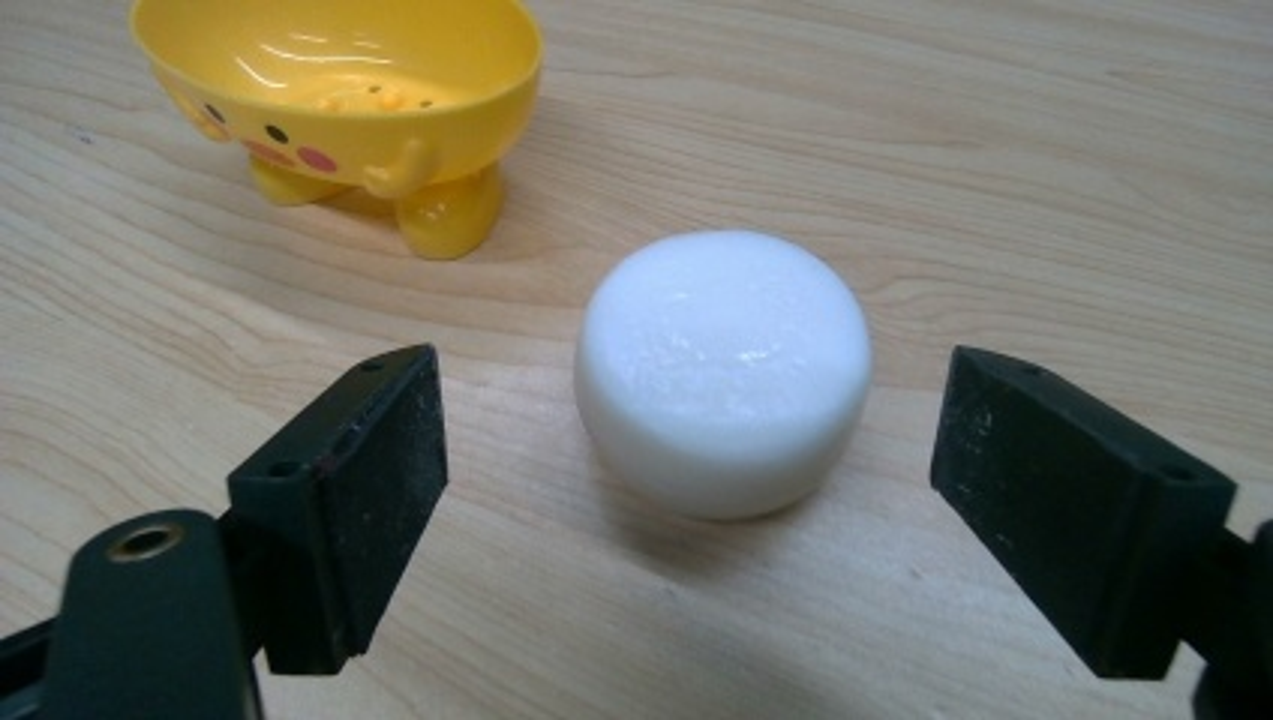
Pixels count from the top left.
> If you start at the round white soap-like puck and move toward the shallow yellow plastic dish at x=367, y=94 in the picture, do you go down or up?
Up.
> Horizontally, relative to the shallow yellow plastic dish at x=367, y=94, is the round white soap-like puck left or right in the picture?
Right.
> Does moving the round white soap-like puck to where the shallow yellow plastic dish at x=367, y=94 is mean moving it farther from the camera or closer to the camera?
Farther.
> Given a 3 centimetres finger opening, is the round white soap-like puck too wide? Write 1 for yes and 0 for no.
1
